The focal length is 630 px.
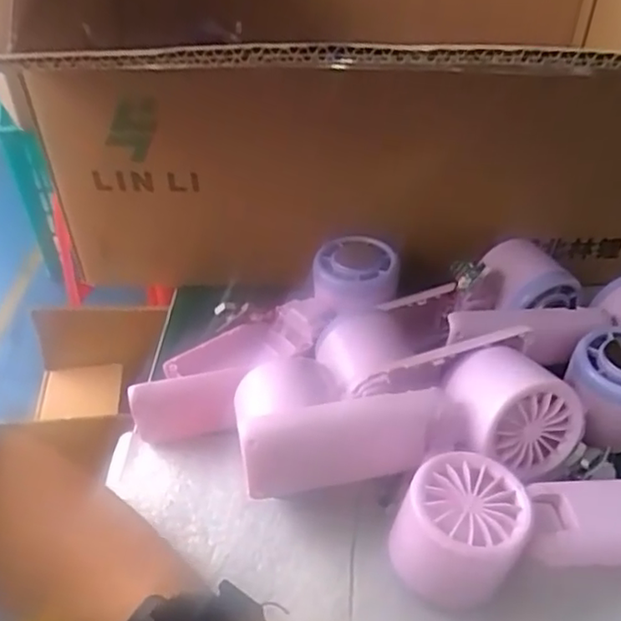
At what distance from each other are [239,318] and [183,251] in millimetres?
78

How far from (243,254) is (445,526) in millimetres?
266

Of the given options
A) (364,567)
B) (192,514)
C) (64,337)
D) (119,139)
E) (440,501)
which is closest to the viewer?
(440,501)

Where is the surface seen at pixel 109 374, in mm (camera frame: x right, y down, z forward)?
(-267, 90, 832)

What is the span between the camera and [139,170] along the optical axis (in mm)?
417

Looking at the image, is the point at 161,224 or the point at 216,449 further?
the point at 161,224

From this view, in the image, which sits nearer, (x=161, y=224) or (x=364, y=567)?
(x=364, y=567)

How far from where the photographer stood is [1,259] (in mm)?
2116

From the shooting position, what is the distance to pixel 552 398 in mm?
300

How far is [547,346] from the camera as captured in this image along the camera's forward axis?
1.217 feet

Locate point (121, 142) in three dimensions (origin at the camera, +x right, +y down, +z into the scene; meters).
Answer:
(-0.116, -0.098, 0.406)

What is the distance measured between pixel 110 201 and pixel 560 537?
337 mm

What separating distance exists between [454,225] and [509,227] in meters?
0.039

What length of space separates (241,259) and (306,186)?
0.069 meters

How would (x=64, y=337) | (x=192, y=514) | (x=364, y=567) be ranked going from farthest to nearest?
(x=64, y=337)
(x=192, y=514)
(x=364, y=567)

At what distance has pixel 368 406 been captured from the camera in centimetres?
29.6

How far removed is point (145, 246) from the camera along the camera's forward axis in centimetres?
44.9

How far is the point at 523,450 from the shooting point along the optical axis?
0.303m

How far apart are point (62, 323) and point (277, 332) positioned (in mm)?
508

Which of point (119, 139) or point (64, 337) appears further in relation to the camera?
point (64, 337)

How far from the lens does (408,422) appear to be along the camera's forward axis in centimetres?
29.6

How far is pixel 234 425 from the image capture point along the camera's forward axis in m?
0.351

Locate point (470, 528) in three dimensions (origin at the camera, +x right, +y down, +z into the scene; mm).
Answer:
(68, 94, 258)
